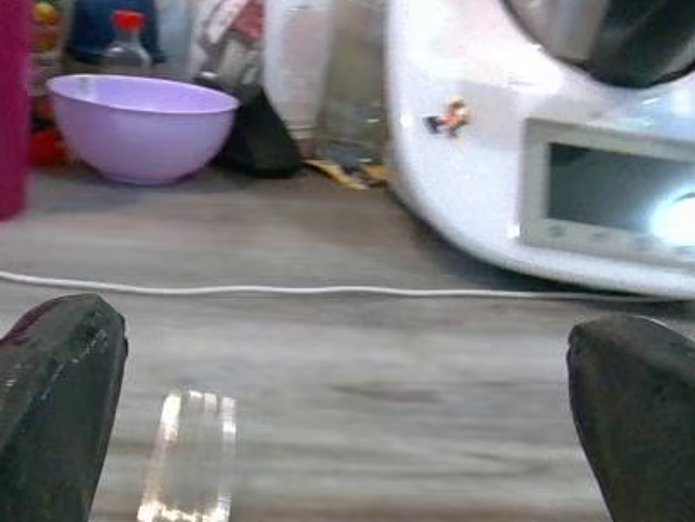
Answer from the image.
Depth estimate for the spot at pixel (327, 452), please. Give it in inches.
8.8 inches.

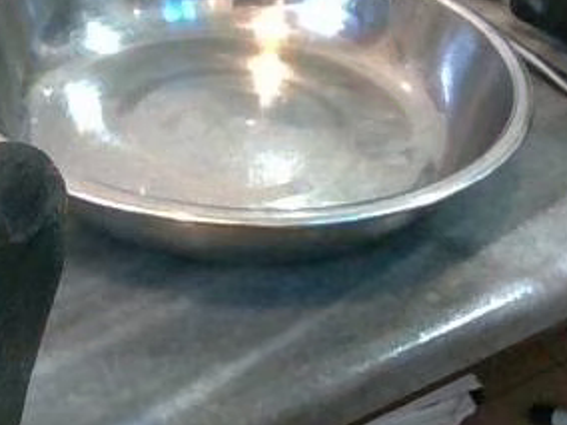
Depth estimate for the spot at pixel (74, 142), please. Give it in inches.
8.7 inches.

